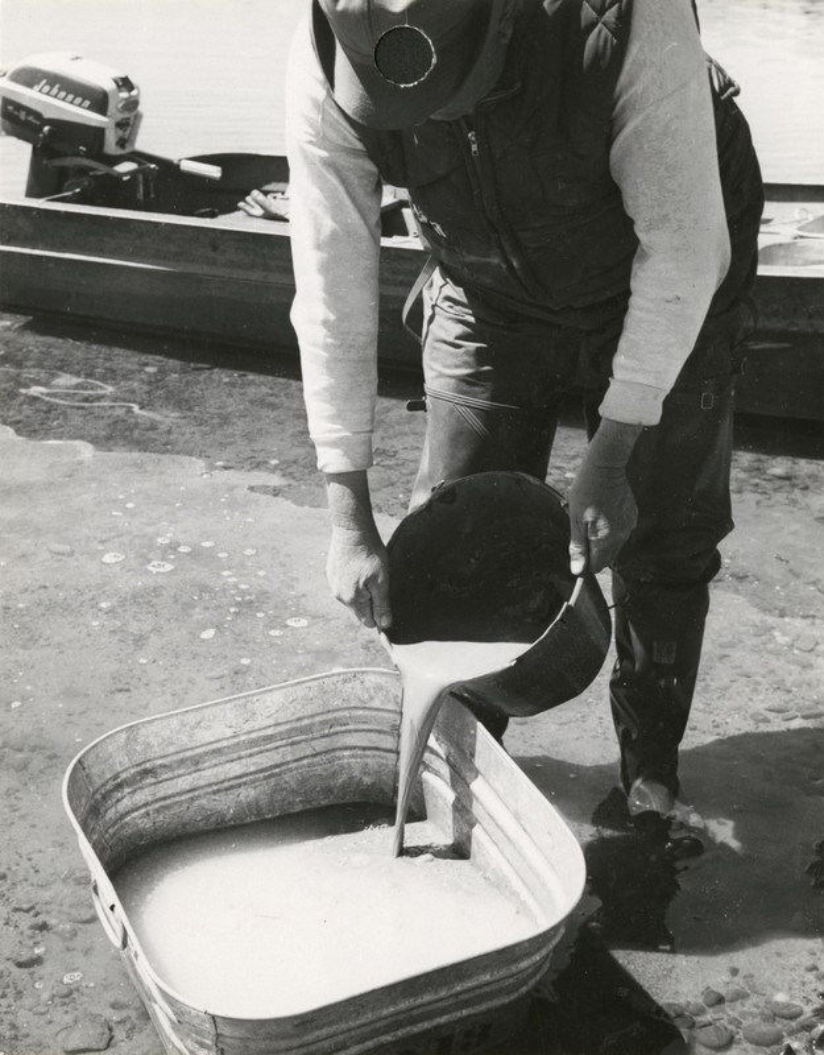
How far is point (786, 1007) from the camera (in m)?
2.285
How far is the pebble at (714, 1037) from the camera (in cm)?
222.7
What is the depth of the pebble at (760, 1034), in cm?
223.0
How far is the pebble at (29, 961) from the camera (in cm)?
239.3
